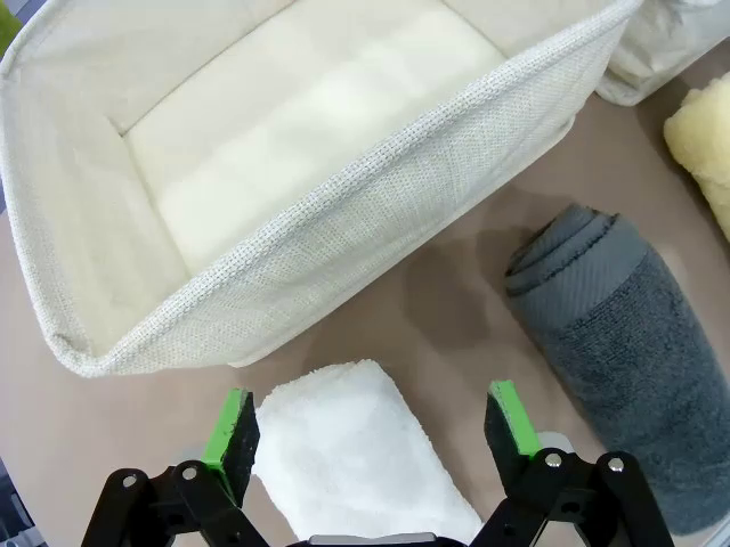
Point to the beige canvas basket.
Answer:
[343, 218]

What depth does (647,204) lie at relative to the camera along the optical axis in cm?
22.6

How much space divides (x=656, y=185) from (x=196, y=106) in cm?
33.3

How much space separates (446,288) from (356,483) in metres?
0.123

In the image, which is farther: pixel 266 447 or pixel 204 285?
pixel 266 447

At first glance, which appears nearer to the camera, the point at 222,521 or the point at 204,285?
the point at 222,521

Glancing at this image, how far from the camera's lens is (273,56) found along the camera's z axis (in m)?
0.270

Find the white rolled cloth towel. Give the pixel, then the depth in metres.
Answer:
[343,462], 0.165 metres

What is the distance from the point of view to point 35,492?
25.9cm

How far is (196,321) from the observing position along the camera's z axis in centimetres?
13.0

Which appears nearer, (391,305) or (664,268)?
(664,268)

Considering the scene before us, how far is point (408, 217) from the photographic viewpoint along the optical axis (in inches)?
6.53

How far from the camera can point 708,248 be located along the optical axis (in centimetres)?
21.6

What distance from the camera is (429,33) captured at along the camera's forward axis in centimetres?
25.6

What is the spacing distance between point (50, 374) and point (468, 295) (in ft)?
1.083

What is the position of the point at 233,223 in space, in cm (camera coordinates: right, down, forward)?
(-8.5, -3.6, 25.8)

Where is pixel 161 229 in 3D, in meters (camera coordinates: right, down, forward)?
(-0.138, -0.034, 0.258)

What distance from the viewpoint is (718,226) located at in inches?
8.50

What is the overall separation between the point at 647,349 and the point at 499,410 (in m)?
0.089
